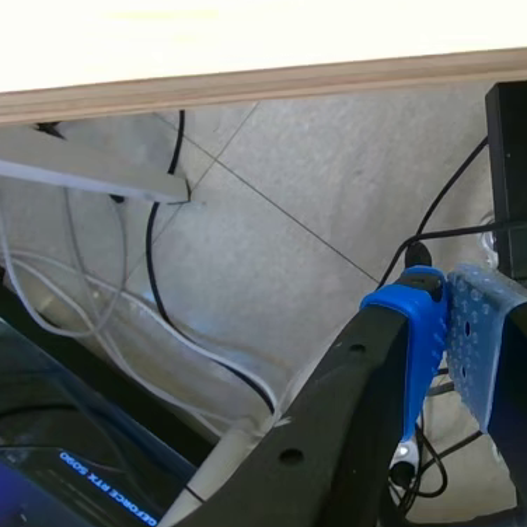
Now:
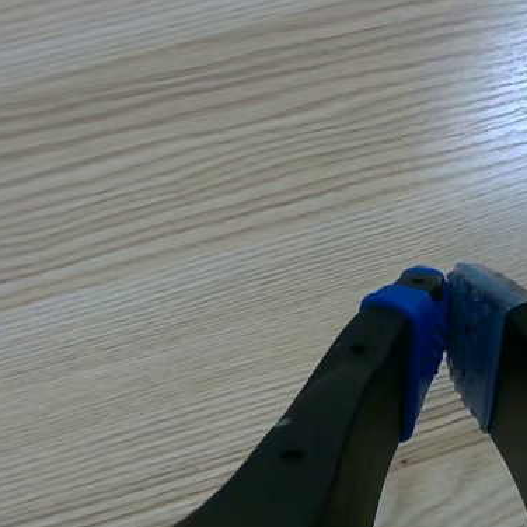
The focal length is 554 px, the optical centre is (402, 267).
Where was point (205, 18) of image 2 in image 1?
out of view
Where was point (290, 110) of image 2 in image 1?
out of view
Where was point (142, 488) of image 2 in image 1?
out of view
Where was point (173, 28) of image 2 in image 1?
out of view
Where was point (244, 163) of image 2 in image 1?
out of view
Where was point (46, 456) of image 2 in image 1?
out of view
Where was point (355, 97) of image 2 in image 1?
out of view
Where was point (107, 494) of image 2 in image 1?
out of view
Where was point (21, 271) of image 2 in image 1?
out of view
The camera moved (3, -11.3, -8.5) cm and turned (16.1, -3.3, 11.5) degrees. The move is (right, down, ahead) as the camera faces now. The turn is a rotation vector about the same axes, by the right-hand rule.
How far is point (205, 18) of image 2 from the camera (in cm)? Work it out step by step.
Same point in image 1: out of view, so can't triangulate
Estimated depth ≈ 19.9 cm
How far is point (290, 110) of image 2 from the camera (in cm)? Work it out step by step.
Same point in image 1: out of view, so can't triangulate
Estimated depth ≈ 19.1 cm
